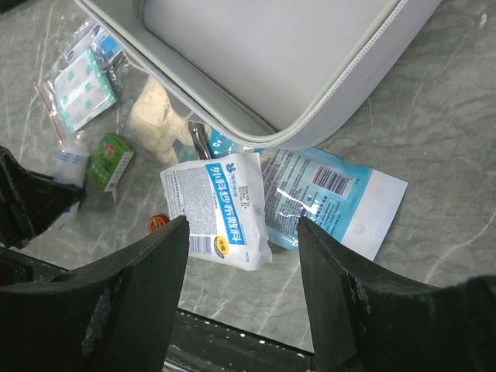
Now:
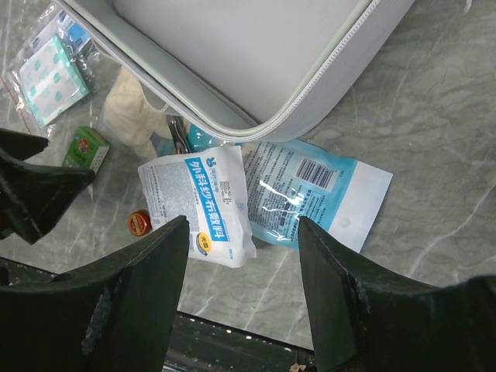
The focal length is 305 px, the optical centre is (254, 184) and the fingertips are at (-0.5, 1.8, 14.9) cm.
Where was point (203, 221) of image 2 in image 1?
[221, 224]
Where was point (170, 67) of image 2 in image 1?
[194, 78]
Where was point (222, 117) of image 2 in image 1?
[243, 124]
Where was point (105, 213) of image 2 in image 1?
[127, 216]
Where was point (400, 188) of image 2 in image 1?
[415, 197]
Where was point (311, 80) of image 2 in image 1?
[329, 90]
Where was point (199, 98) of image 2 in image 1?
[222, 106]
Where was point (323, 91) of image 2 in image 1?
[340, 100]
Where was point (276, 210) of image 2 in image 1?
[292, 215]
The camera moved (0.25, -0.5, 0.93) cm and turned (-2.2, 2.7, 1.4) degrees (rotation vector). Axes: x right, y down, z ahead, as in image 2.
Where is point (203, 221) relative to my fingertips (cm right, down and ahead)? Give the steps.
Same point in image 1: (221, 224)
Lens distortion: small
Corrected for the turn = (221, 224) rotated by (2.2, -2.7, -1.4) degrees = (207, 213)
Parallax in y = 213 - 221 = -8 px, too small to triangulate
Depth by eye ≈ 25.8 cm
Right of the camera = (x - centre x) · depth / focal length = (203 - 254) · 25.8 / 305 = -4.3 cm
Down from the camera = (y - centre y) · depth / focal length = (221 - 184) · 25.8 / 305 = 3.1 cm
Offset = (right, down, depth) - fingertips = (-4.3, 3.1, 25.8) - (-0.5, 1.8, 14.9) = (-3.8, 1.3, 10.9) cm
Is that point where the fingertips would close? no
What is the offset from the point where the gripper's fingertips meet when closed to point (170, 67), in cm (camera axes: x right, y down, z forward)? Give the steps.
Same point in image 1: (194, 78)
Lens distortion: small
Corrected for the turn = (194, 78) rotated by (2.2, -2.7, -1.4) degrees = (175, 65)
Parallax in x = 175 - 170 = 5 px, too small to triangulate
Depth by eye ≈ 23.0 cm
Right of the camera = (x - centre x) · depth / focal length = (170 - 254) · 23.0 / 305 = -6.3 cm
Down from the camera = (y - centre y) · depth / focal length = (67 - 184) · 23.0 / 305 = -8.8 cm
Offset = (right, down, depth) - fingertips = (-6.3, -8.8, 23.0) - (-0.5, 1.8, 14.9) = (-5.8, -10.6, 8.1) cm
Is that point where the fingertips would close? no
